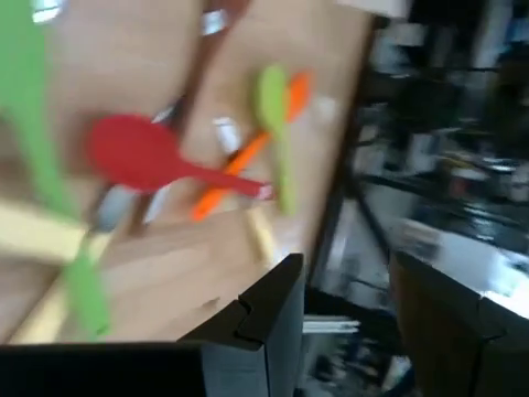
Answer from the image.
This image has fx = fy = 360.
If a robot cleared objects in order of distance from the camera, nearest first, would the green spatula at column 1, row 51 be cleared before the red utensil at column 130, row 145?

yes

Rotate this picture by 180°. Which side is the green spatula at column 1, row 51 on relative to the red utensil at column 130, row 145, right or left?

right

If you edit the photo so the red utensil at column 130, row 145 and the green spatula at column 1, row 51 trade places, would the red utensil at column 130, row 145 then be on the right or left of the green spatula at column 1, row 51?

left

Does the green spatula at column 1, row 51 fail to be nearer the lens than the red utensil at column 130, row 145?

no

